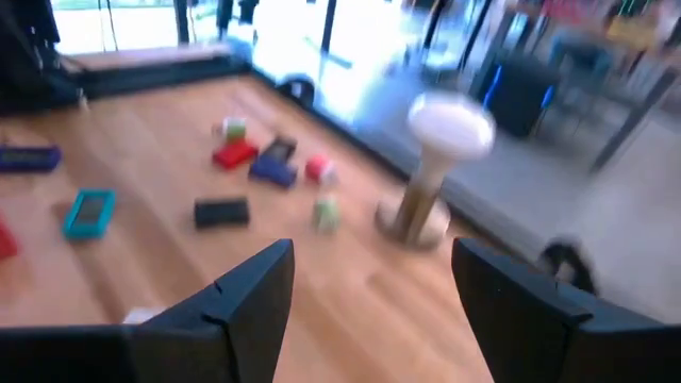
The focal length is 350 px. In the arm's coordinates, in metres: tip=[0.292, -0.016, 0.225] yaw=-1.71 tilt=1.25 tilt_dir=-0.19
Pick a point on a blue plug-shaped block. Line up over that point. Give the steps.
Blue plug-shaped block: pixel (270, 169)
Going straight down, the gripper lands: below the picture
Gap right in the picture ≈ -0.087 m
Gap up in the picture ≈ 0.326 m
Picture right, in the arm's axes = (cos(yaw), sin(yaw)) = (cos(-1.71), sin(-1.71)) = (-0.139, -0.990)
Picture up, in the arm's axes = (-sin(yaw), cos(yaw)) = (0.990, -0.139)
Move = gap right × picture right + gap up × picture up = -0.087 × (-0.139, -0.990) + 0.326 × (0.990, -0.139) = (0.335, 0.041) m
Goal = tip + move = (0.292, -0.016) + (0.335, 0.041) = (0.627, 0.025) m
Length of the move = √(0.335² + 0.041²) = 0.337 m
Lined up already (within 0.02 m)? 0.337 ≥ 0.02, so no
